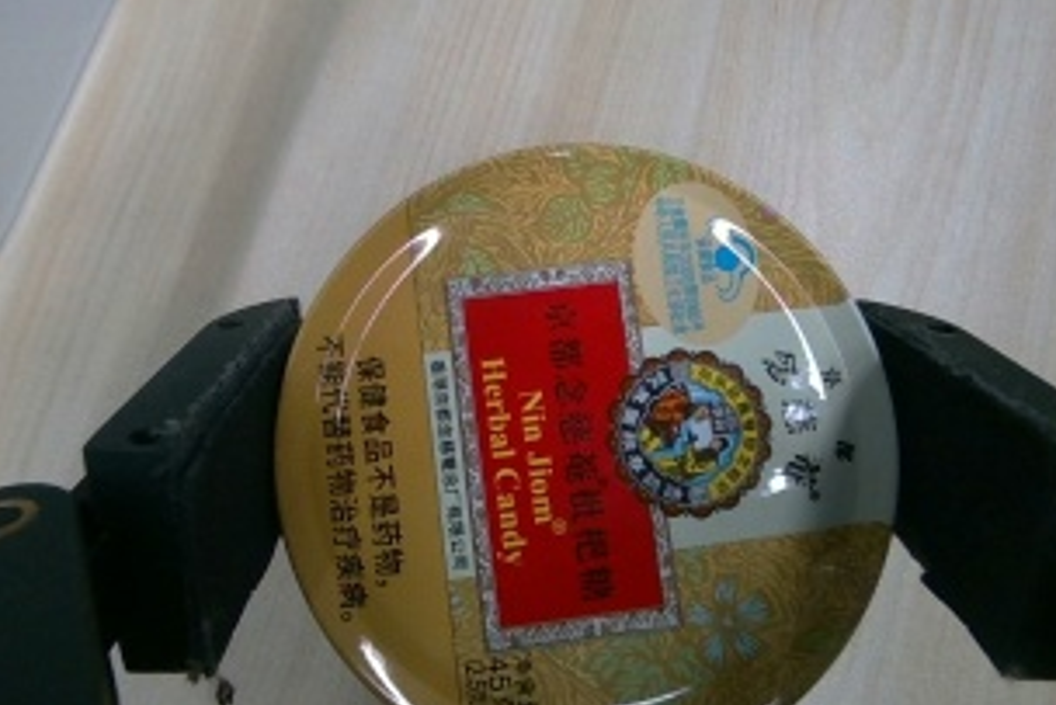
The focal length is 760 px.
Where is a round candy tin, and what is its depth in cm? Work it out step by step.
Location: (585, 449)
Opposite edges: (283, 428), (890, 428)
Apparent size = 890 − 283 = 607 px
Physical size ≈ 6.6 cm
Distance = focal length × physical size ÷ apparent size = 760 × 6.6 ÷ 607 = 8.3 cm
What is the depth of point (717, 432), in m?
0.08
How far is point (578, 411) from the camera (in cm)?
8.1
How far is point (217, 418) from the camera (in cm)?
7.3
